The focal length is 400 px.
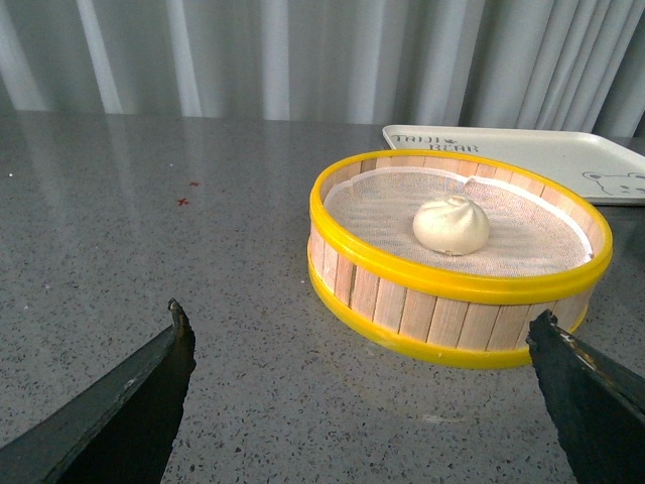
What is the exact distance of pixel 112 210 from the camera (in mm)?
411

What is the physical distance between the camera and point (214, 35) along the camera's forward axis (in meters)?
0.656

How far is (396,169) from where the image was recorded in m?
0.404

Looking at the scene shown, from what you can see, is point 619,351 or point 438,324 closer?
point 438,324

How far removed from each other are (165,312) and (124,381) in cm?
22.2

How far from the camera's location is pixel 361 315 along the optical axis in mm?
262

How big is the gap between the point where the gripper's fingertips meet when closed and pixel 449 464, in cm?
13.9

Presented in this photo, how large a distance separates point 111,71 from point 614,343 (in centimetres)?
76.6

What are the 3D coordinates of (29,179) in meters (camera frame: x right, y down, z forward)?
(-0.344, -0.080, 0.469)

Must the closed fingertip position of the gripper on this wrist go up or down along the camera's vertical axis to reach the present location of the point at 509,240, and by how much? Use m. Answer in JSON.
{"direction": "up", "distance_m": 0.028}

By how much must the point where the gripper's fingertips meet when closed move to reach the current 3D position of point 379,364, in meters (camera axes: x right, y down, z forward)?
(0.027, 0.051, 0.148)

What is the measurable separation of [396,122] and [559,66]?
0.285 m

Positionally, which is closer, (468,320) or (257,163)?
(468,320)

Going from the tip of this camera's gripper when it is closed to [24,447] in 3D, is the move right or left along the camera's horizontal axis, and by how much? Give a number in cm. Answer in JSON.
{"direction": "left", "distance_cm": 5.4}

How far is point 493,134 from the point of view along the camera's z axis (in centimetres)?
70.9

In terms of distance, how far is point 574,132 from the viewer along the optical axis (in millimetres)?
721

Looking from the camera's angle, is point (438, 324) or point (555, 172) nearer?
point (438, 324)

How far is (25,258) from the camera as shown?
1.094ft

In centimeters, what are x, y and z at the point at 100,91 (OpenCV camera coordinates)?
(-38.5, -27.2, 69.2)

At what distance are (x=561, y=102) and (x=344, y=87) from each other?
0.390 m

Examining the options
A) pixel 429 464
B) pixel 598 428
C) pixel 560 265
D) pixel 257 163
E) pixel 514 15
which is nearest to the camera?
pixel 598 428

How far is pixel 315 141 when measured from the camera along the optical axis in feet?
2.124

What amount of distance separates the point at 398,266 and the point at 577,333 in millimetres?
157

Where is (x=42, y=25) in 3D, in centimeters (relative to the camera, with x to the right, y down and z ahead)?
(-45.6, -36.3, 65.2)

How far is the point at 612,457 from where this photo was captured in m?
0.076

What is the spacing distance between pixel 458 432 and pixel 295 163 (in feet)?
1.355

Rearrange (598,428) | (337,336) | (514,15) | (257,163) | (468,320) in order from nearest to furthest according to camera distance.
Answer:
(598,428) → (468,320) → (337,336) → (257,163) → (514,15)
